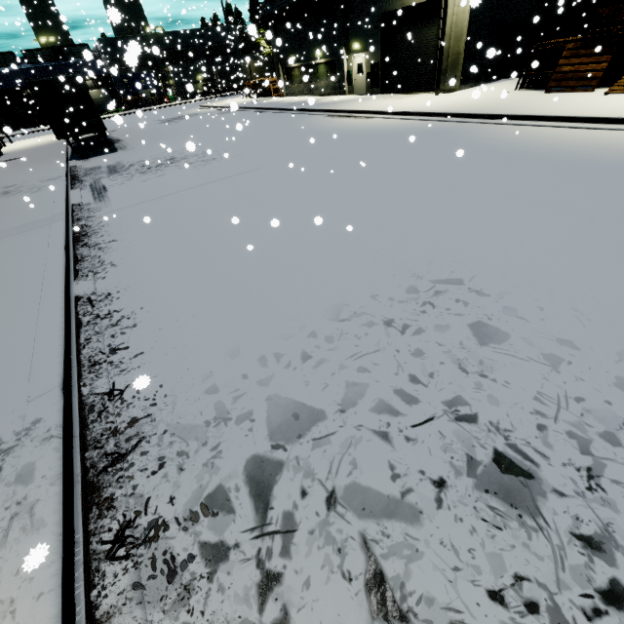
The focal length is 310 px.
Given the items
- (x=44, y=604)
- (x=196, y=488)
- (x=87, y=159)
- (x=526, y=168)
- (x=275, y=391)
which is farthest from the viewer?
(x=87, y=159)

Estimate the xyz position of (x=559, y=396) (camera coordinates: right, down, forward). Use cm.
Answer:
(239, 81, 301)

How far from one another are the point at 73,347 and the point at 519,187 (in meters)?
9.16

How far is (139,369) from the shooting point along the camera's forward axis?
4.05m

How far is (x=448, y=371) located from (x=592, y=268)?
119 inches

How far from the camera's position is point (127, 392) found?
3771 mm

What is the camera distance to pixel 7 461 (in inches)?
115

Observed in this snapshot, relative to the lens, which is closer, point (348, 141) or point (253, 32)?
point (253, 32)

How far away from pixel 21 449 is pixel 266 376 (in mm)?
2421

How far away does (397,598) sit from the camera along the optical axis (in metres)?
2.06

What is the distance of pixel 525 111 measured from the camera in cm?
1202

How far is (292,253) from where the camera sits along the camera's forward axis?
6.02 m

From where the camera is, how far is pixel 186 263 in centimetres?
625

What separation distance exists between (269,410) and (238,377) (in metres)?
0.66

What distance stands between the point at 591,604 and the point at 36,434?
183 inches

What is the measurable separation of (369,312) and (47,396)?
13.0 feet

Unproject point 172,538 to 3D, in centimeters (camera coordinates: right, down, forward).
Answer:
(-112, 181, 250)

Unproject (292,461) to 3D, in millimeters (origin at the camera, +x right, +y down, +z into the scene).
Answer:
(-183, 1373, 2863)

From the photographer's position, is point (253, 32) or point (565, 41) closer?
point (253, 32)

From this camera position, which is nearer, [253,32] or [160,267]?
[253,32]

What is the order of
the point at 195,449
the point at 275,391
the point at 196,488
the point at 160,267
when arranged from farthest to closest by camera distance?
1. the point at 160,267
2. the point at 275,391
3. the point at 195,449
4. the point at 196,488

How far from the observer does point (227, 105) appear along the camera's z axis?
3328cm

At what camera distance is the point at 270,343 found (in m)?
4.13
